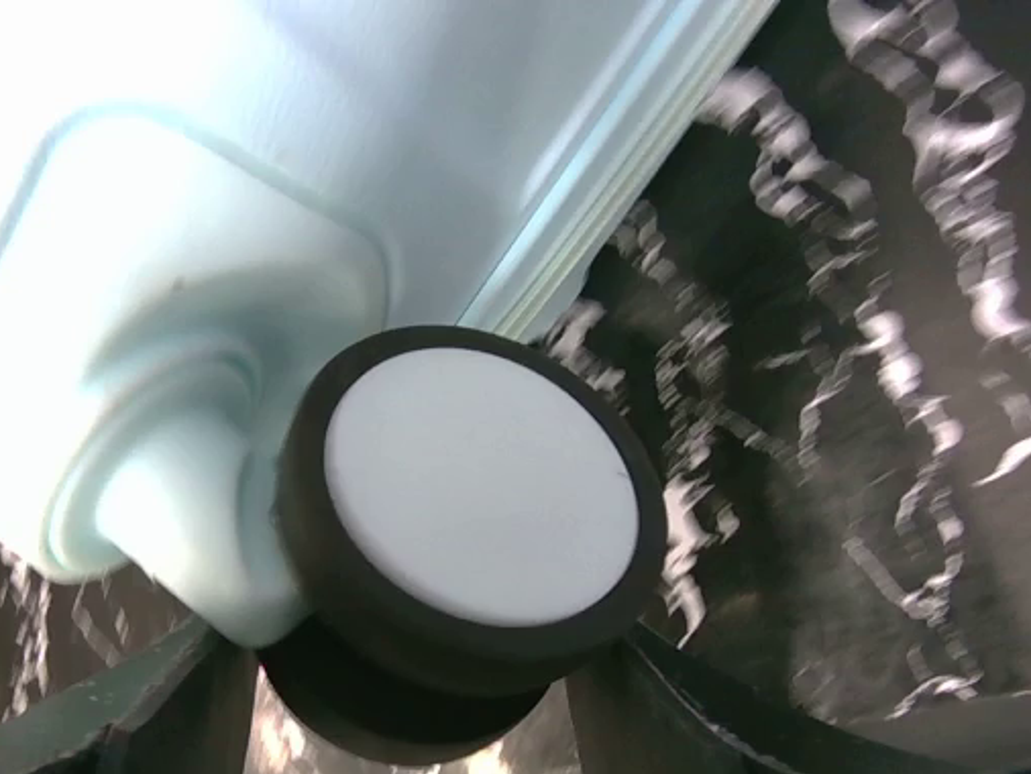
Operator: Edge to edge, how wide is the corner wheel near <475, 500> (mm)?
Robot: 51 millimeters
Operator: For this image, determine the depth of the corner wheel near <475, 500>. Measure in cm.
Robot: 10.4 centimeters
